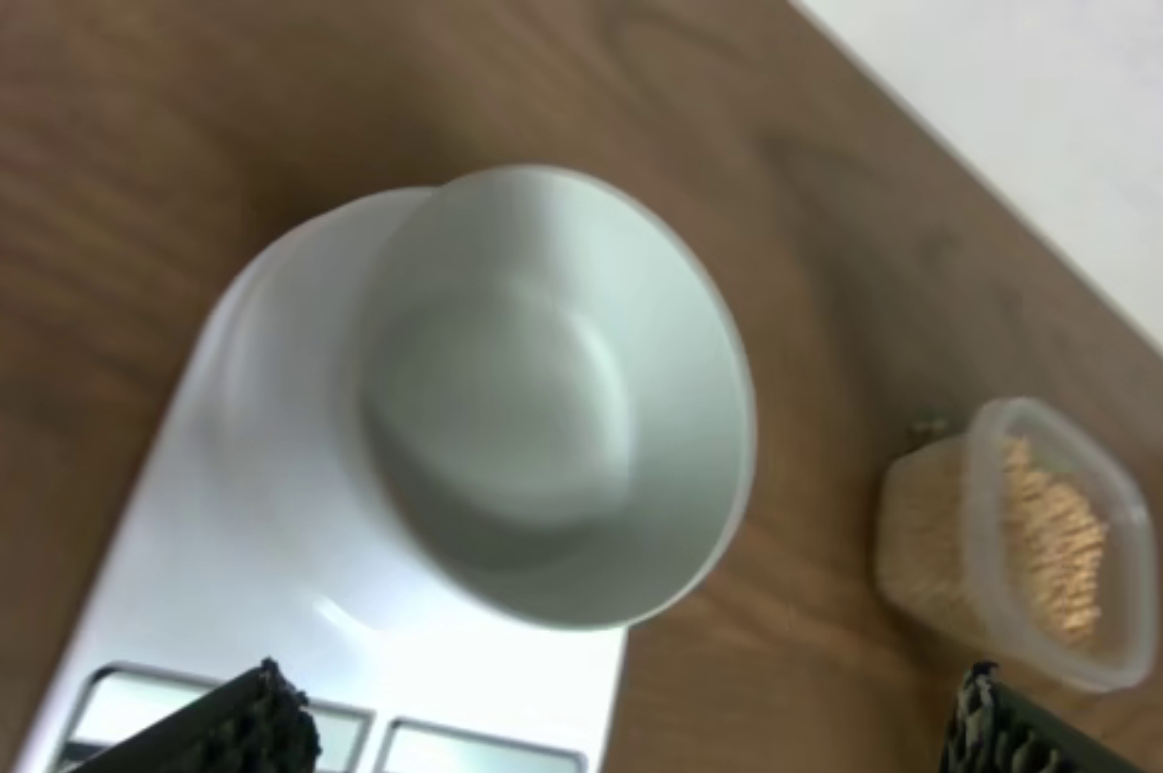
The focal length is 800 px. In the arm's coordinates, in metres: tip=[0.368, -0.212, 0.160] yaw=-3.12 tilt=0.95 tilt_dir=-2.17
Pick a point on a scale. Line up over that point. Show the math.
Scale: pixel (264, 564)
Spot straight below the gripper: (250, 686)
Error right in the picture ≈ -0.007 m
Error up in the picture ≈ 0.031 m
Picture right, in the arm's axes = (cos(yaw), sin(yaw)) = (cos(-3.12), sin(-3.12)) = (-1.000, -0.022)
Picture up, in the arm's axes = (-sin(yaw), cos(yaw)) = (0.022, -1.000)
Move = error right · picture right + error up · picture up = -0.007 · (-1.000, -0.022) + 0.031 · (0.022, -1.000) = (0.008, -0.031) m
Goal = tip + move = (0.368, -0.212) + (0.008, -0.031) = (0.376, -0.243) m
Distance to move = √(0.008² + (-0.031)²) = 0.032 m
Lined up before the move (within 0.02 m)? 0.032 ≥ 0.02, so no
